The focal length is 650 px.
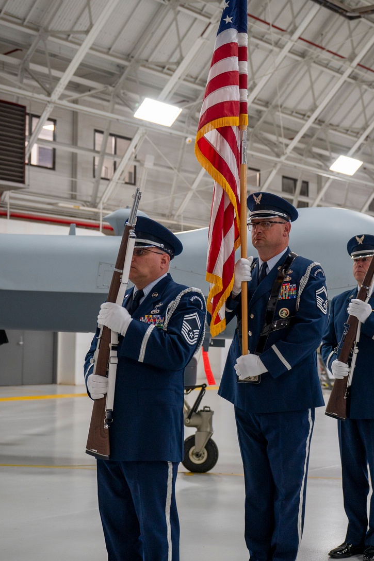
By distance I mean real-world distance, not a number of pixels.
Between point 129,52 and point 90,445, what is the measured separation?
13.2 metres

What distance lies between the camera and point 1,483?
6100 millimetres

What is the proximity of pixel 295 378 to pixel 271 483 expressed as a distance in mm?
572

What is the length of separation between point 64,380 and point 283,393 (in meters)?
14.2

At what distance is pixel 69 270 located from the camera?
703cm

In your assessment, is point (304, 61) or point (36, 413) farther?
point (304, 61)

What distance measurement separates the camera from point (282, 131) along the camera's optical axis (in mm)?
16494

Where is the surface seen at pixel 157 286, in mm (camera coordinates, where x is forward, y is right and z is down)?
(3024, -136, 29)

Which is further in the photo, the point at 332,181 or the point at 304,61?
the point at 332,181

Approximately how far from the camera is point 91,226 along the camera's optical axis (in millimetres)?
15636

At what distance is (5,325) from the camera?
24.9ft

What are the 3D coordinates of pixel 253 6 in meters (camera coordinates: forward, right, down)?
(14.49, 1.48, -6.08)

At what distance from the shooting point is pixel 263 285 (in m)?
3.52

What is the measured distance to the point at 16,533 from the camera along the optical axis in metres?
4.48

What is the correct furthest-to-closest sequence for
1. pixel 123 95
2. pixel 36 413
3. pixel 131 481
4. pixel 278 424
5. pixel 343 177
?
pixel 343 177
pixel 123 95
pixel 36 413
pixel 278 424
pixel 131 481

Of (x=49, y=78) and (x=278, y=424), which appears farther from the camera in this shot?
(x=49, y=78)

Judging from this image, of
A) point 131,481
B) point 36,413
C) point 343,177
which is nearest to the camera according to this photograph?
point 131,481

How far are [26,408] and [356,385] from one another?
9.40 metres

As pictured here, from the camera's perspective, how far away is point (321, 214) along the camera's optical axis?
664cm

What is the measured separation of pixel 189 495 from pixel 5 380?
11576mm

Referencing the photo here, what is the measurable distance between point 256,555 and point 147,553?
0.89 meters

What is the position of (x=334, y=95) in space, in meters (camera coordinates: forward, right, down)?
(17.76, 4.03, -5.06)

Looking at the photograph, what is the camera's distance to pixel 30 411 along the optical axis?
38.7 feet
